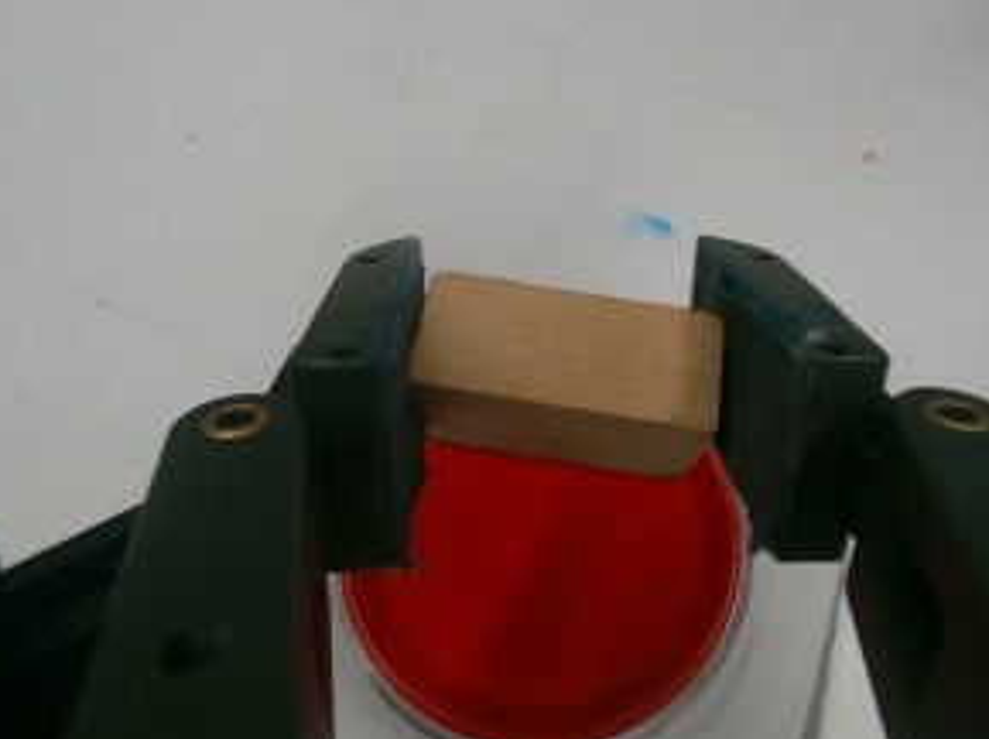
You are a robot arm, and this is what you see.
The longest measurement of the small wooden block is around 3.7 centimeters.
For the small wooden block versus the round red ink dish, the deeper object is the round red ink dish.
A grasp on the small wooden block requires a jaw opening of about 2.1 centimeters.
